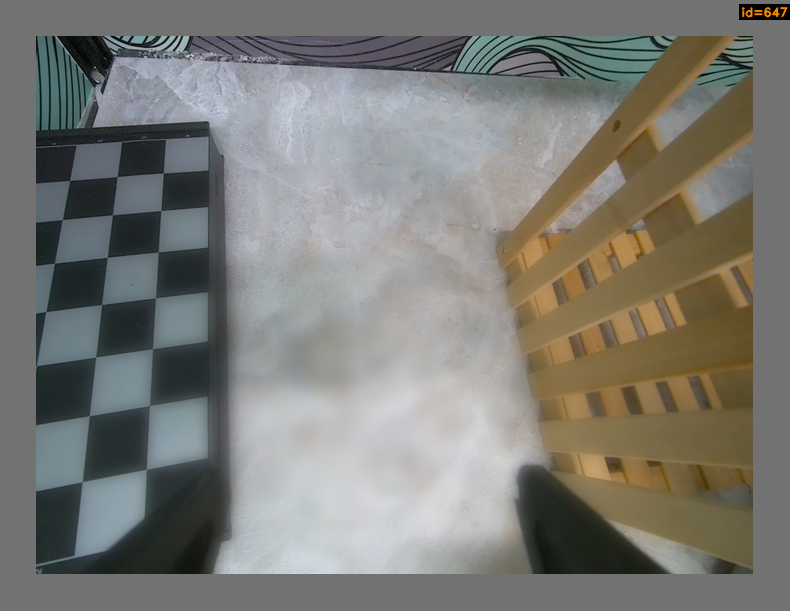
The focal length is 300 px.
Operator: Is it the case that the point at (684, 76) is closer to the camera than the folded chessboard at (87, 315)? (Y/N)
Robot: Y
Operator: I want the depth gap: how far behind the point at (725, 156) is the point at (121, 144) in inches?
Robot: 4.2 inches
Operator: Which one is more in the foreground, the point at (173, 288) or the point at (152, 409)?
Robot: the point at (152, 409)
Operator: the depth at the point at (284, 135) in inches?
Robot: 12.6 inches
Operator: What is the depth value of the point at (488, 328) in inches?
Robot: 11.0 inches
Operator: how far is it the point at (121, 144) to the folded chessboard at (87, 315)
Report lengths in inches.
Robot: 5.7 inches
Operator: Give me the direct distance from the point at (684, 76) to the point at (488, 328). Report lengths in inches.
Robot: 7.1 inches
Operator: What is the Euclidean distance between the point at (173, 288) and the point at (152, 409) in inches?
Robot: 3.1 inches
